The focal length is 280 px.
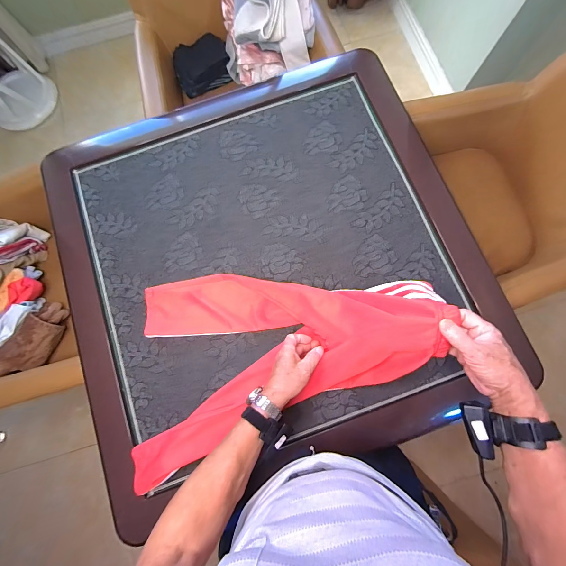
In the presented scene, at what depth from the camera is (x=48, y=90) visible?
5.512 ft

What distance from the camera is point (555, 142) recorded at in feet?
2.672

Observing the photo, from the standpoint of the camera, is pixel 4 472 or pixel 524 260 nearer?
pixel 524 260

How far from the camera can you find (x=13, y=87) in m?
1.586

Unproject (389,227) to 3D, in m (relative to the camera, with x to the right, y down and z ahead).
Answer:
(0.256, -0.132, 0.666)

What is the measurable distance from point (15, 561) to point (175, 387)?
57.27 inches

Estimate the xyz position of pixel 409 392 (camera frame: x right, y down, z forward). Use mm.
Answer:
(271, 236, 596)

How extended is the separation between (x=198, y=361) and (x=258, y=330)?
0.495 ft

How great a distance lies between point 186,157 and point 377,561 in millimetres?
822

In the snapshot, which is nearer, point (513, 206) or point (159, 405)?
point (159, 405)

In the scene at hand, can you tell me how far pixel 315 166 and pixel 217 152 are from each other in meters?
0.261

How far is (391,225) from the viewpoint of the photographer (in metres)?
0.667

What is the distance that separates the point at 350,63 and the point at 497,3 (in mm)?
981

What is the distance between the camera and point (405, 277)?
646mm

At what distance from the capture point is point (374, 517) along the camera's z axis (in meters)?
0.288

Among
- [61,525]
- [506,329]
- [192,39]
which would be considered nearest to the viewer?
[506,329]

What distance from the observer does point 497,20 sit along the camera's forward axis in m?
1.164

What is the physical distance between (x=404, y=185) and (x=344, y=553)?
2.275 ft

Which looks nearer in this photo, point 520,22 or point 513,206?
point 513,206

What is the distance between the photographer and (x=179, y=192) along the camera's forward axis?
71.0 cm

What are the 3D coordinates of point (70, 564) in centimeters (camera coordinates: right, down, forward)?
(-93.5, 124.0, 122.4)

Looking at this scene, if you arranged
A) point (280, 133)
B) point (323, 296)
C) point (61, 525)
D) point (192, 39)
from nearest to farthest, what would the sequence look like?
1. point (323, 296)
2. point (280, 133)
3. point (192, 39)
4. point (61, 525)

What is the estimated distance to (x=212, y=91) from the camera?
3.615 feet
